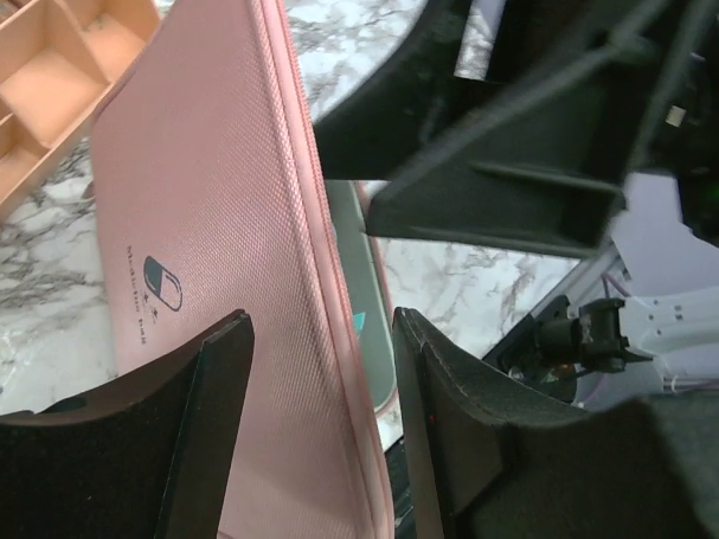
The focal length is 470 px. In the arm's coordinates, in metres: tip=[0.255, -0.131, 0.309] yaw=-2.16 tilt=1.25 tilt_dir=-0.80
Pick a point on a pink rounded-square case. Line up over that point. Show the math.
Pink rounded-square case: at (214, 225)
Where the gripper would land: (321, 318)
Gap right in the picture ≈ -0.023 m
Gap up in the picture ≈ 0.044 m
Picture right, in the arm's axes = (cos(yaw), sin(yaw)) = (cos(-2.16), sin(-2.16)) = (-0.556, -0.831)
Picture up, in the arm's axes = (-sin(yaw), cos(yaw)) = (0.831, -0.556)
Move = gap right · picture right + gap up · picture up = -0.023 · (-0.556, -0.831) + 0.044 · (0.831, -0.556) = (0.049, -0.005) m
New position = tip + move = (0.255, -0.131) + (0.049, -0.005) = (0.304, -0.136) m
Length of the move = √(0.049² + (-0.005)²) = 0.049 m
Lined up before moving (within 0.02 m)? 0.049 ≥ 0.02, so no
